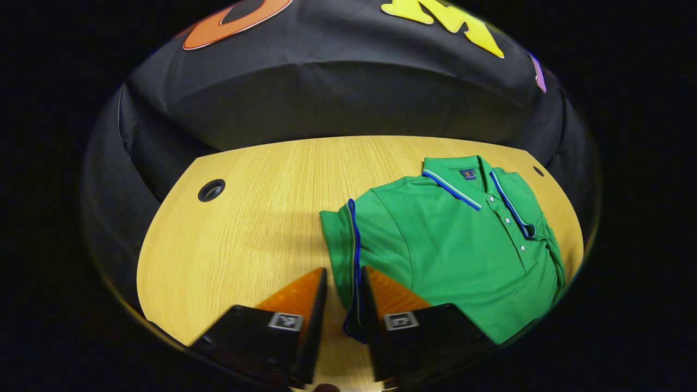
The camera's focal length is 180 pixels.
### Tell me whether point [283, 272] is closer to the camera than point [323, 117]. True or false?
true

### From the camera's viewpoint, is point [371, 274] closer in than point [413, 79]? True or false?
true

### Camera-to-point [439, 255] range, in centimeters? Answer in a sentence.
The camera is 14.1 centimetres from point [439, 255].

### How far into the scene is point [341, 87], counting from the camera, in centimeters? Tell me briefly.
About 24.3 centimetres.

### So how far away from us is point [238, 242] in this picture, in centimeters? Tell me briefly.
Around 14.7 centimetres.

